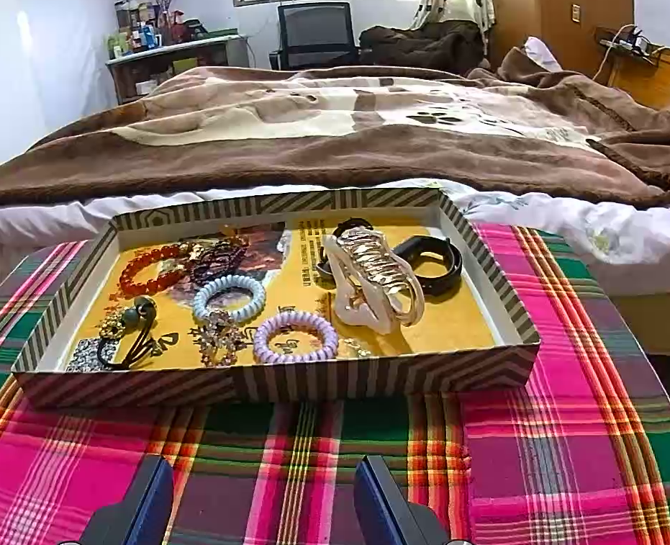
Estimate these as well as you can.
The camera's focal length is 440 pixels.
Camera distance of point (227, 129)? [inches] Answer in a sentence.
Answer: Along the camera's viewing axis, point (227, 129) is 36.3 in out.
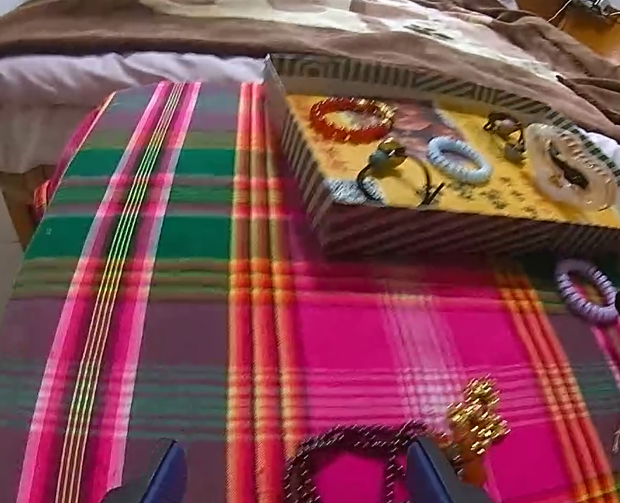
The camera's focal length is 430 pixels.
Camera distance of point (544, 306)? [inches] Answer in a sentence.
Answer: Along the camera's viewing axis, point (544, 306) is 8.7 in out.
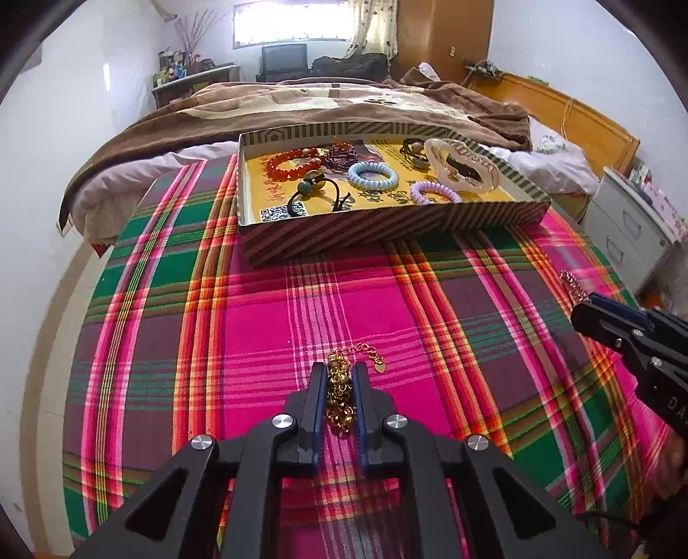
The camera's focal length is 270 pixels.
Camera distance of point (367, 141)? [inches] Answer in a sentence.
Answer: Along the camera's viewing axis, point (367, 141) is 13.1 in out.
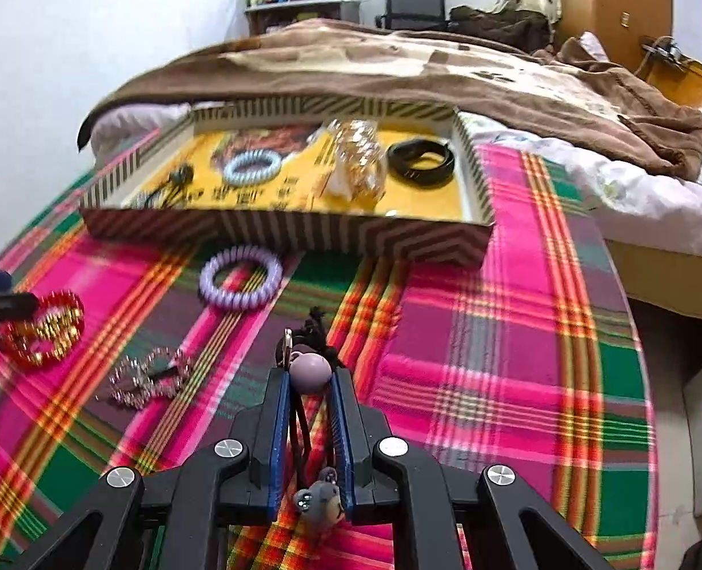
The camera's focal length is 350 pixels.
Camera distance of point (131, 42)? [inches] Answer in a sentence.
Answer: Along the camera's viewing axis, point (131, 42) is 45.1 in out.
